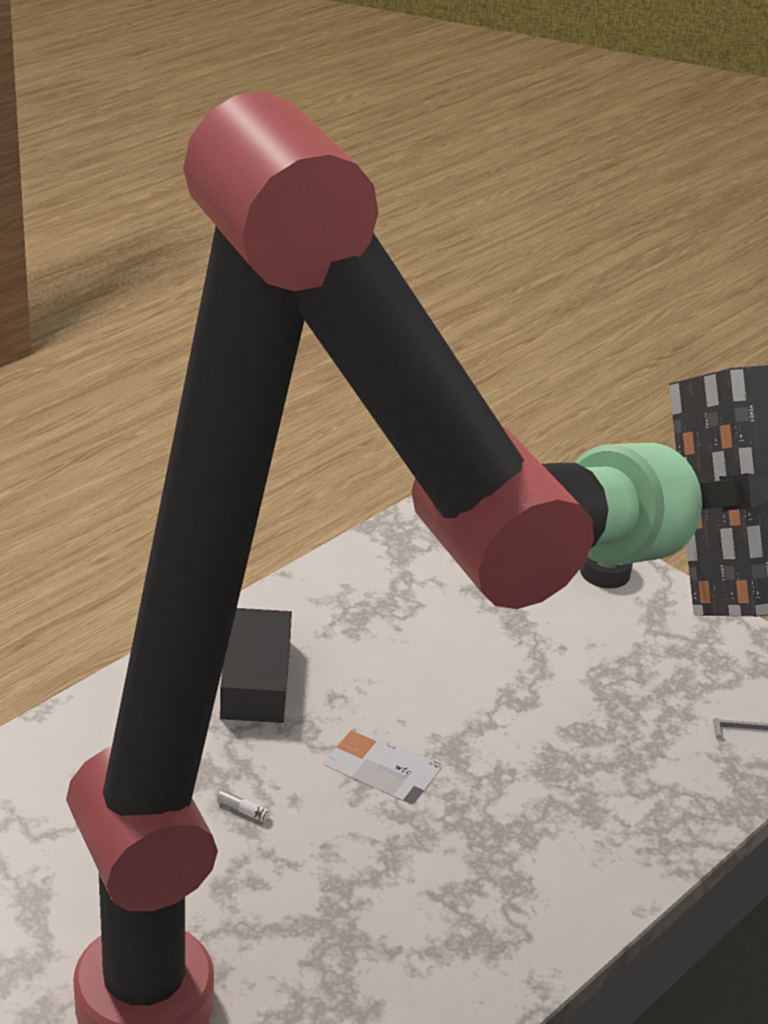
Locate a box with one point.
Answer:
(715, 448)

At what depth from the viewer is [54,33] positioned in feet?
14.989

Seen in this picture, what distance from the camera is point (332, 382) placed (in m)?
3.270

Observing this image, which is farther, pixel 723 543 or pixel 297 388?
pixel 297 388

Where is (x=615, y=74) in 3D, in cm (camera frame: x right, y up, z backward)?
(62.0, 117.1, -461.2)

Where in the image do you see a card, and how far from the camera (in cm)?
(383, 765), 143.9 cm

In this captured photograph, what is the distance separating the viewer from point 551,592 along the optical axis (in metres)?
0.987

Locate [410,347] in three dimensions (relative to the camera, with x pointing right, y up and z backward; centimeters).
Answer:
(1.4, 8.7, -91.3)

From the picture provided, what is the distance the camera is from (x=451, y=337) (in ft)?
11.274

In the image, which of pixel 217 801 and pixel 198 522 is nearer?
pixel 198 522

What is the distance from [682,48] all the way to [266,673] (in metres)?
3.633

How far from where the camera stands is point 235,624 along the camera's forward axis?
151.6 centimetres

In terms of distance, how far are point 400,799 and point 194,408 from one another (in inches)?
22.28

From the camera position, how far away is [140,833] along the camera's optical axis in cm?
107.1

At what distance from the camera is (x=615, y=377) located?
3.357m

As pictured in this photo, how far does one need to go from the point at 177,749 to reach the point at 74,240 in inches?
108.15

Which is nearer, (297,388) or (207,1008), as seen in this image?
(207,1008)

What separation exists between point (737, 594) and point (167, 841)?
419mm

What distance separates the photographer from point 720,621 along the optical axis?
1625 mm
